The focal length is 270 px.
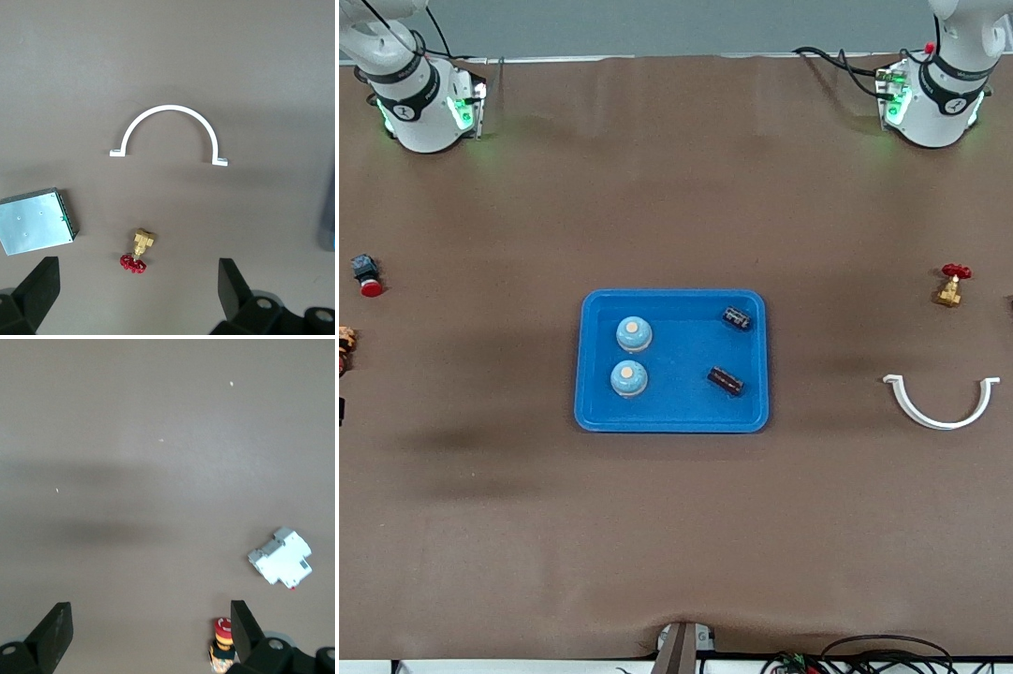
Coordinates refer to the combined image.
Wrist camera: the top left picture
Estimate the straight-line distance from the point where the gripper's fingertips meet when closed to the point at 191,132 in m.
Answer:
0.332

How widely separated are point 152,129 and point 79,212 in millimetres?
207

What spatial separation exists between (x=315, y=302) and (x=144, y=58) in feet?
1.932

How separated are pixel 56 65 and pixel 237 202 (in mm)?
392

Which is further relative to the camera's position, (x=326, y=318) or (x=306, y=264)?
(x=306, y=264)

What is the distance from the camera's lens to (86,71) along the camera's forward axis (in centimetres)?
43.4

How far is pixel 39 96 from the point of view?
441 mm

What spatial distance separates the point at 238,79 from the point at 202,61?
67mm

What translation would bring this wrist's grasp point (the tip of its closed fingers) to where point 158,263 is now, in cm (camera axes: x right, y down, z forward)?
(0.0, 12.7, 37.1)

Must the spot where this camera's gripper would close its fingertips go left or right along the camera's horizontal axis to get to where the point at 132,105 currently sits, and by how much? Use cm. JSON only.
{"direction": "left", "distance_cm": 4.2}

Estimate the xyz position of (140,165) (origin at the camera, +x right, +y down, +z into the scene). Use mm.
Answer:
(-49, -3, 479)

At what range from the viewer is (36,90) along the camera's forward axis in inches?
17.25

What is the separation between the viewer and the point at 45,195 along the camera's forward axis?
0.451m

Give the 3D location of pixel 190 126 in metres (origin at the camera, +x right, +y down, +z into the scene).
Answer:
(0.039, -0.069, 0.463)

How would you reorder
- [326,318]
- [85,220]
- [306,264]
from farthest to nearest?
[306,264]
[85,220]
[326,318]

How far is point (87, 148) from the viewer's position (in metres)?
0.468

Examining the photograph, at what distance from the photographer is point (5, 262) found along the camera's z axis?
52.4 centimetres

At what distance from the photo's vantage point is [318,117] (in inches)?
18.34

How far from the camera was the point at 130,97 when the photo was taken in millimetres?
447

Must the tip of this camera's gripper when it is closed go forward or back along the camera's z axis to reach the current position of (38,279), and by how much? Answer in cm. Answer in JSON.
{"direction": "back", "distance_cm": 4.2}

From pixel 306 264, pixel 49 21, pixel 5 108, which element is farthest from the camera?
pixel 306 264

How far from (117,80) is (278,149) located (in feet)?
0.978

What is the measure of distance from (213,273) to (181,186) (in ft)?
0.646

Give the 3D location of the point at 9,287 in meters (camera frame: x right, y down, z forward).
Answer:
(-0.326, 0.250, 0.539)

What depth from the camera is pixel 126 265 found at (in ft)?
1.594

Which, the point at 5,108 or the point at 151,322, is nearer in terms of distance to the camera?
the point at 5,108

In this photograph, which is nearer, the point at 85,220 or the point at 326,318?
the point at 326,318
